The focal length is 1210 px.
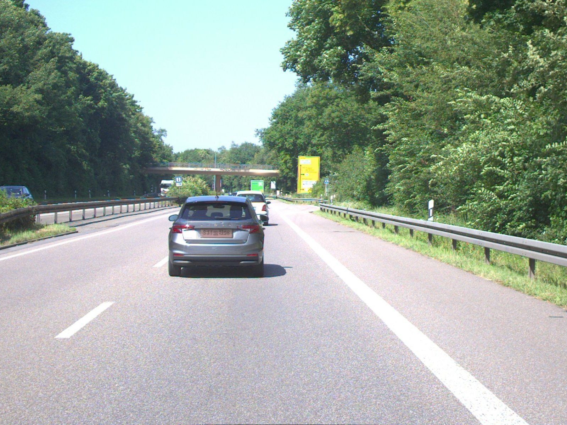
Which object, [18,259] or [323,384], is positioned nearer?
[323,384]

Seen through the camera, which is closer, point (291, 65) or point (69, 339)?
point (69, 339)

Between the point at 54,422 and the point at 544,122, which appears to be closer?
the point at 54,422

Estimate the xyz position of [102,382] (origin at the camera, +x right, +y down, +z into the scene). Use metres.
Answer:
(-1.43, 1.34, 9.63)

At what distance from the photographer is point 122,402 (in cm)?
876

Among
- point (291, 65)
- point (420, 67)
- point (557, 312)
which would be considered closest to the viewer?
point (557, 312)

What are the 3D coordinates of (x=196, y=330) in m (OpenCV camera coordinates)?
(-0.95, 1.29, 13.30)

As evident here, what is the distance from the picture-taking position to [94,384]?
9597 mm

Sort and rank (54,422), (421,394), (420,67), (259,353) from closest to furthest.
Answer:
(54,422) → (421,394) → (259,353) → (420,67)

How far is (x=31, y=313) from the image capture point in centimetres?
1502

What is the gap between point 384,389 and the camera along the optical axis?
368 inches

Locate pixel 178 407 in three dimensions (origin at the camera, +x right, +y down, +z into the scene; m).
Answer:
(-0.74, 1.37, 8.59)

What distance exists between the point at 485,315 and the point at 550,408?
614cm

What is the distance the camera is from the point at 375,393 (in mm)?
9215

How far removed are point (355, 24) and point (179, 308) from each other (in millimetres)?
36245

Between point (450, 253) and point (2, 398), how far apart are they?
64.3ft

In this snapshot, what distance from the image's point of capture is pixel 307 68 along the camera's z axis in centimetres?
5536

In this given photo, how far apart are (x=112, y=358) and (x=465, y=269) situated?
13517 mm

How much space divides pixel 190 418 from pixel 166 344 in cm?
389

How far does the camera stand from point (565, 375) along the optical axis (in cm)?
1007

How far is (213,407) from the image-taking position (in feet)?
28.1

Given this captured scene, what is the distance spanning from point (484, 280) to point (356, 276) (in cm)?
243

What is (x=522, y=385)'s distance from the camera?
965 centimetres
